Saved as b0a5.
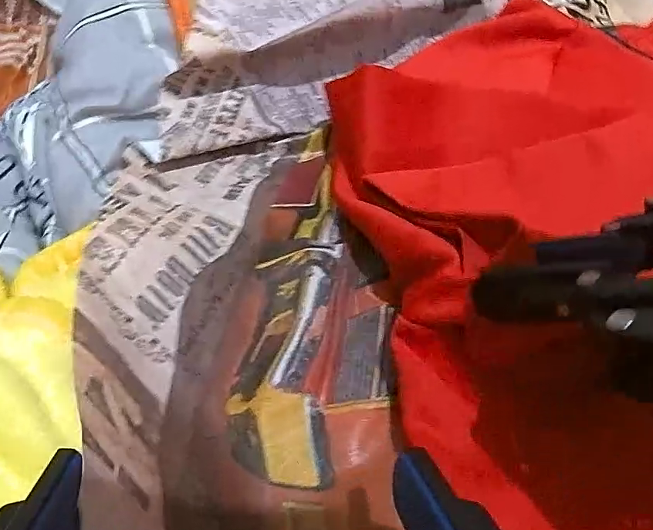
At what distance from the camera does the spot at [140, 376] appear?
About 16.1 centimetres.
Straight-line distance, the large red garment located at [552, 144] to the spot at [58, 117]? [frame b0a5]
My estimate is 27.1 centimetres.
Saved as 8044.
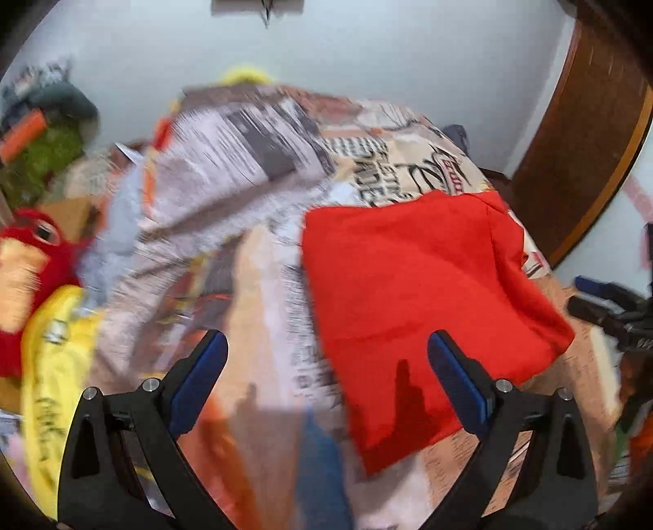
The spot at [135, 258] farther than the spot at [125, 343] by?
Roughly 6.1 centimetres farther from the camera.
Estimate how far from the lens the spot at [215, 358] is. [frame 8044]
Looks like 9.3 centimetres.
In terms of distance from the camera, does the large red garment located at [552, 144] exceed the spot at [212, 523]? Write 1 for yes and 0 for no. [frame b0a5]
1
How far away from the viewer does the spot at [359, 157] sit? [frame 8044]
About 42.2 centimetres.
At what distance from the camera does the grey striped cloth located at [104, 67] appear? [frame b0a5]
The depth is 24.0 centimetres.
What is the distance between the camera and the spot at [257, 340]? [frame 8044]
24.9 centimetres.
